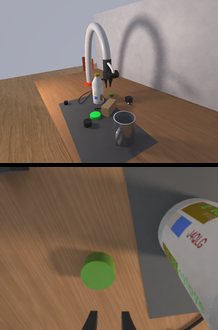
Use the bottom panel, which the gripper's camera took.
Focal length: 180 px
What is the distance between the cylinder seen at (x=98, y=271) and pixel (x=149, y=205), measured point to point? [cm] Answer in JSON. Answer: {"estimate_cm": 8.0}
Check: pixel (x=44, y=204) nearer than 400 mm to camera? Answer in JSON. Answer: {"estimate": true}
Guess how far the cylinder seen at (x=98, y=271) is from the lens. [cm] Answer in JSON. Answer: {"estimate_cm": 17.5}
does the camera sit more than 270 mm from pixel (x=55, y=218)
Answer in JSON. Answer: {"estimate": false}
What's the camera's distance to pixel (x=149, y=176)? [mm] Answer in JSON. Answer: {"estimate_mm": 156}
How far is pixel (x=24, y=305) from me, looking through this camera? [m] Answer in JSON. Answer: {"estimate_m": 0.223}
